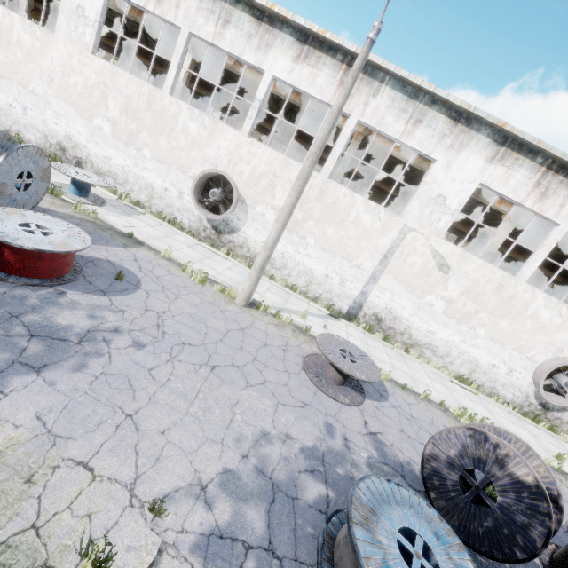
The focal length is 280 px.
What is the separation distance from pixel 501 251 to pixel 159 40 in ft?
98.5

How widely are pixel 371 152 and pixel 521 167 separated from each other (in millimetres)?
14309

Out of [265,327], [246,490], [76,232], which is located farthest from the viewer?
[265,327]

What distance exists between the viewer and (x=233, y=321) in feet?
28.6

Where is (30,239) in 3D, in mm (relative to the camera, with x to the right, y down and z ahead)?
(-5311, -939, 5953)

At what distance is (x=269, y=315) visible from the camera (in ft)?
33.9

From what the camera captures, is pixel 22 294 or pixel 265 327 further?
pixel 265 327

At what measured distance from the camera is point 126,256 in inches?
363

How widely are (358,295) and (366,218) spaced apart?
3.61 m

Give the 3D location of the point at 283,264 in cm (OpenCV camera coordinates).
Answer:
(-2, -94, 1401)

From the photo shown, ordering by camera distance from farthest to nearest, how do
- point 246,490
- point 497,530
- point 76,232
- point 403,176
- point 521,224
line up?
point 403,176
point 521,224
point 76,232
point 497,530
point 246,490

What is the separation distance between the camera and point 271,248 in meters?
9.25

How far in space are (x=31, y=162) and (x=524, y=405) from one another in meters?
21.7

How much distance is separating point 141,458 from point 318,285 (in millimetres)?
10873

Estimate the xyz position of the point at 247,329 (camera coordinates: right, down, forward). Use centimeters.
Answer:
(-112, 140, 867)

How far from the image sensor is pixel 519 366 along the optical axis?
13.4m

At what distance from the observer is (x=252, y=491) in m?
4.38

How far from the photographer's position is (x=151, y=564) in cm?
314

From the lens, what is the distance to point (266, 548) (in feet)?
12.4

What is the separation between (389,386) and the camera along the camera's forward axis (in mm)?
9805

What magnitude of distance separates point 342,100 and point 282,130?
24016 mm

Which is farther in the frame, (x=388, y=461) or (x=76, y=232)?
(x=76, y=232)
